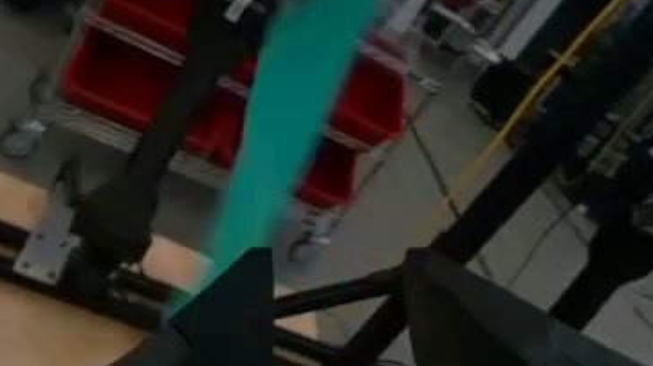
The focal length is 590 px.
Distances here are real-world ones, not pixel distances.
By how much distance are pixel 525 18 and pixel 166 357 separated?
511.9 centimetres

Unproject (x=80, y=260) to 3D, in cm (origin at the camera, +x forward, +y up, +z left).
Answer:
(67.6, -9.2, 29.3)

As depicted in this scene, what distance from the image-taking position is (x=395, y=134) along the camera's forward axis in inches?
86.45

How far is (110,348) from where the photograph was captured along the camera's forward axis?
0.669 metres

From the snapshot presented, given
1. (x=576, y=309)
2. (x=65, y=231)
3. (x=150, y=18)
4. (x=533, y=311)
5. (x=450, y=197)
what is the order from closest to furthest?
(x=533, y=311) < (x=65, y=231) < (x=576, y=309) < (x=150, y=18) < (x=450, y=197)

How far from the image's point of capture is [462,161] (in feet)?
14.303

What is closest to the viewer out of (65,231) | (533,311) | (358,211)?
(533,311)

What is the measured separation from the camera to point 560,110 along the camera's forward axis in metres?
0.626

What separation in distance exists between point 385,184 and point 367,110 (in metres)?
1.257

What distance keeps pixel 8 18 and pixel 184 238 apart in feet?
4.731

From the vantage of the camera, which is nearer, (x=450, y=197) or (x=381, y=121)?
(x=381, y=121)

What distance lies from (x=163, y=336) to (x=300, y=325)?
831mm

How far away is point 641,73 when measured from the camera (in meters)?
0.592

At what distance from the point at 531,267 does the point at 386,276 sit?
3.279 m

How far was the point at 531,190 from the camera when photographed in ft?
2.175

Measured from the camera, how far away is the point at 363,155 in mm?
2352

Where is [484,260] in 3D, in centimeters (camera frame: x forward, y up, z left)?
(343.7, -44.6, -90.4)

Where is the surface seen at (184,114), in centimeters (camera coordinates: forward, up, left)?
(60.7, 7.2, 15.0)

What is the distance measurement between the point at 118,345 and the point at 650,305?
4299mm

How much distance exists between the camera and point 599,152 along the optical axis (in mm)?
5040

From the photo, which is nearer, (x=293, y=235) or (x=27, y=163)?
(x=27, y=163)

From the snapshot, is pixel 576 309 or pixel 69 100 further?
pixel 69 100

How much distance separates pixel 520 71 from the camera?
4781 millimetres
